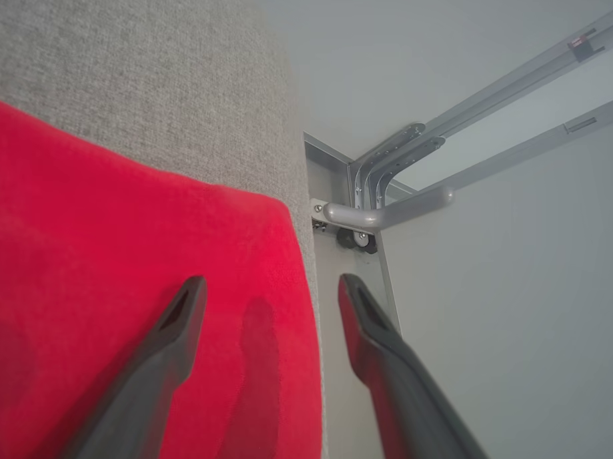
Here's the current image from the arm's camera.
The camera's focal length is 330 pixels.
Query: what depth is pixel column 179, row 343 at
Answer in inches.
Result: 3.0 in
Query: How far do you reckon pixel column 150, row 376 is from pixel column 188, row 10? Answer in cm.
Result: 18.8 cm
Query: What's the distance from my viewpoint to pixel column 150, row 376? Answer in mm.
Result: 66 mm
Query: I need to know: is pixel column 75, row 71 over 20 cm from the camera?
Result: no
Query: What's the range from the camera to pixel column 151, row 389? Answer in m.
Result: 0.065 m
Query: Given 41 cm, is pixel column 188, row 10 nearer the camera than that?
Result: yes
